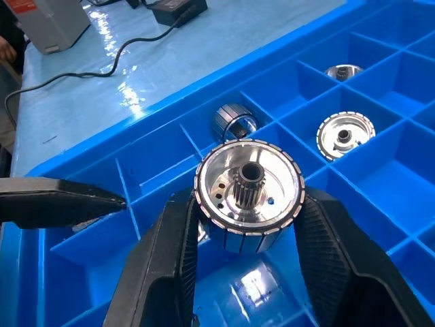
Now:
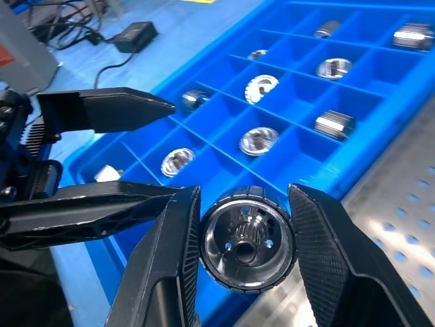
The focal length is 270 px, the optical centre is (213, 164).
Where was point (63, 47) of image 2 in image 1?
[101, 4]
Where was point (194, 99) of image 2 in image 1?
[233, 119]
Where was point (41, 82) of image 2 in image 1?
[63, 40]
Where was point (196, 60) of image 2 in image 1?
[249, 61]
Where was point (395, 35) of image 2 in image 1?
out of view
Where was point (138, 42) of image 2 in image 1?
[182, 15]
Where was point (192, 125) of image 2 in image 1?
hidden
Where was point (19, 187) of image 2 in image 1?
out of view
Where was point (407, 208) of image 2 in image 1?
out of view
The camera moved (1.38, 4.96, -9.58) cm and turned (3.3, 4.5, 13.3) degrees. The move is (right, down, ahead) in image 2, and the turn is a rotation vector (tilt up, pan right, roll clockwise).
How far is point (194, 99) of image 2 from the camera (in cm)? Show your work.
Same point in image 1: (233, 119)
Lens distortion: small
Without the rotation = (233, 119) rotated by (-3.3, -4.5, -13.3) degrees = (203, 134)
Shift in y = 134 - 99 = 35 px
Pixels from centre = 134 - 164 = -30 px
Depth = (focal length * move down - pixels from centre * move ahead) / shift = (270 * 4.96 - (-30) * (-9.58)) / 35 = (1339.2 - 287.4) / 35 = 1051.8 / 35 = 30.1 cm
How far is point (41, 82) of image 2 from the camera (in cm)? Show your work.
Same point in image 1: (63, 40)
Lens distortion: small
Without the rotation = (63, 40) rotated by (-3.3, -4.5, -13.3) degrees = (14, 93)
Shift in x = 14 - 41 = -27 px
Pixels from centre = 14 - 213 = -199 px
Depth = (focal length * move right - pixels from centre * move ahead) / shift = (270 * 1.38 - (-199) * (-9.58)) / (-27) = (372.6 - 1906.42) / (-27) = -1533.82 / (-27) = 56.8 cm
